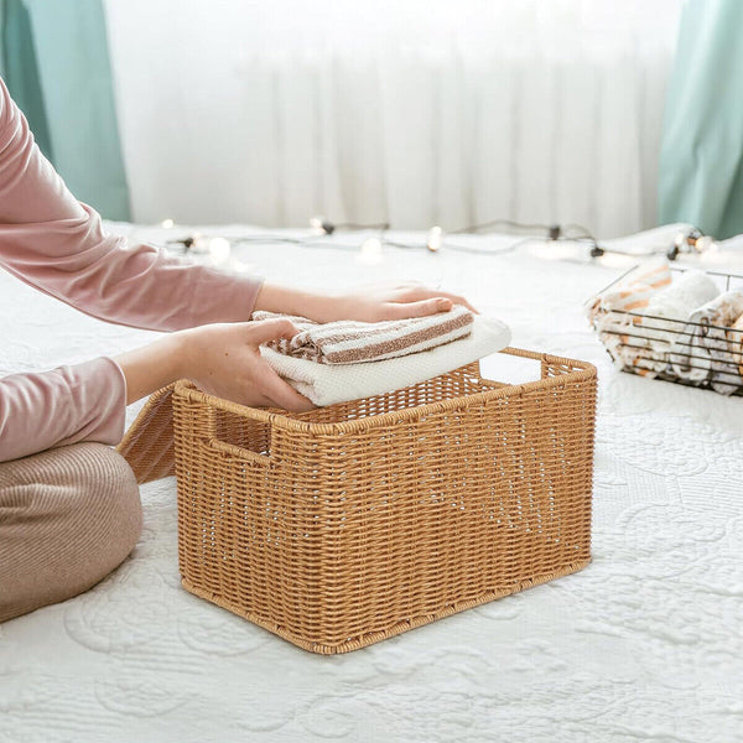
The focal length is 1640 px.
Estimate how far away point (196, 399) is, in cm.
140.2
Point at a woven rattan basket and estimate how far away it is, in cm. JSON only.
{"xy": [385, 502], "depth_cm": 134.4}
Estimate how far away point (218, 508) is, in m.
1.401
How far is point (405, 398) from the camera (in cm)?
163.9
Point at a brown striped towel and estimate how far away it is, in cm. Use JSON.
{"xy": [369, 337], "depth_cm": 141.1}
